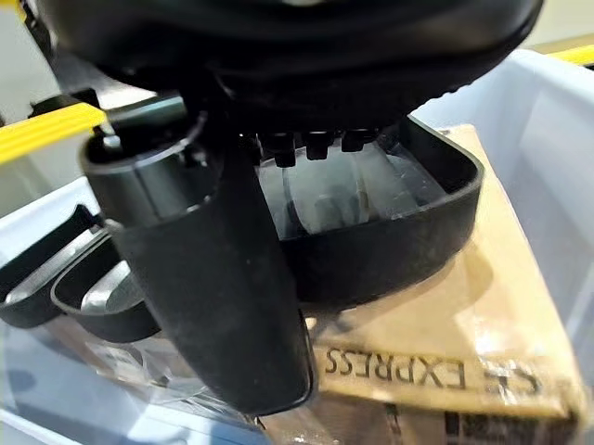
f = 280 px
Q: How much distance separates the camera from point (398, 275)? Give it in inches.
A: 3.9 in
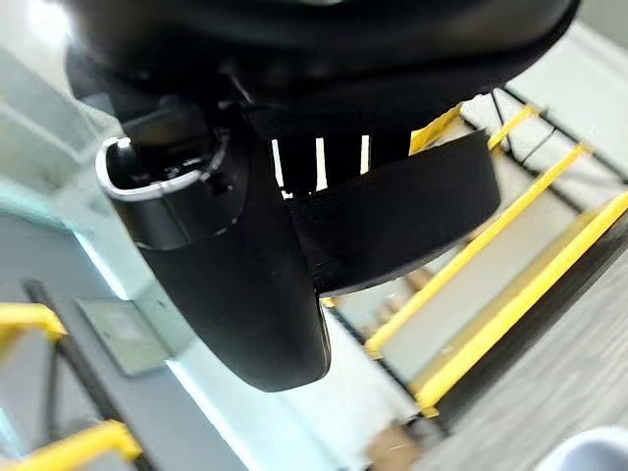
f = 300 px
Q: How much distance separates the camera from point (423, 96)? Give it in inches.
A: 2.1 in
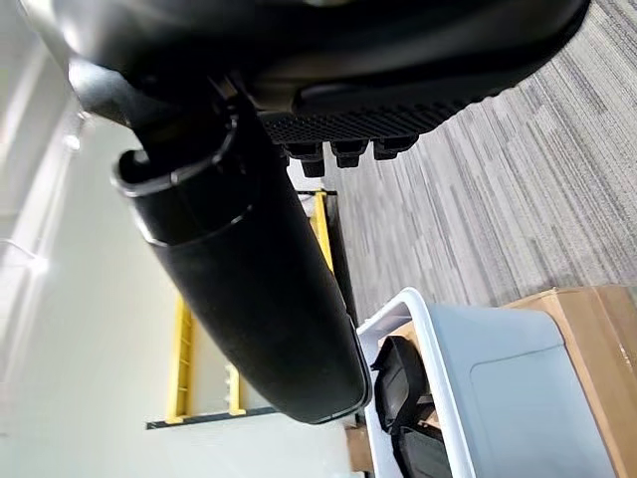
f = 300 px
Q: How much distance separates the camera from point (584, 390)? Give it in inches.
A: 18.8 in
